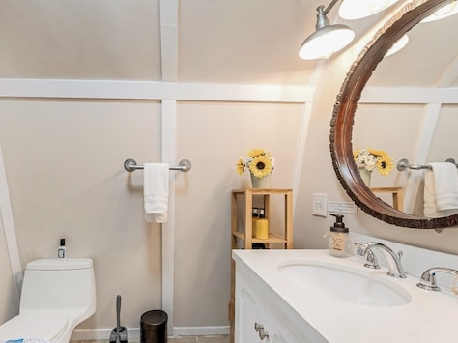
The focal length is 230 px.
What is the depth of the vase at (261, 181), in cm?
131.2
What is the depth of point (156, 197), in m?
1.438
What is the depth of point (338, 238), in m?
1.043
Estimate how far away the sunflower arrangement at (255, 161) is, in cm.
128.8
